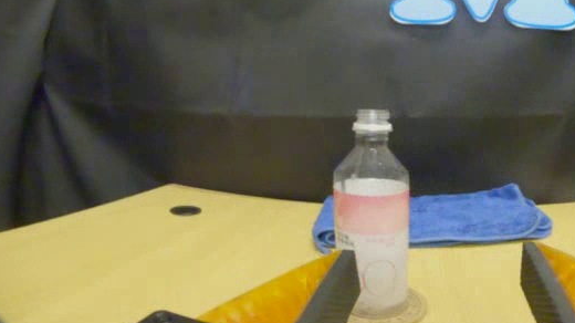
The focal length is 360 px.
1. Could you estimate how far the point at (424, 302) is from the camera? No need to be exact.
Around 31 centimetres
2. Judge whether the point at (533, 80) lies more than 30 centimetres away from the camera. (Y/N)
Y
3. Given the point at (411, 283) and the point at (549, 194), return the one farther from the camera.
The point at (549, 194)
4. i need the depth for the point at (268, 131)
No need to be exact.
Around 69 centimetres
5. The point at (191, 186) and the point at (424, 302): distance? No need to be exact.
Around 60 centimetres
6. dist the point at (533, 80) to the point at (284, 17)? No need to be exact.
Around 50 centimetres
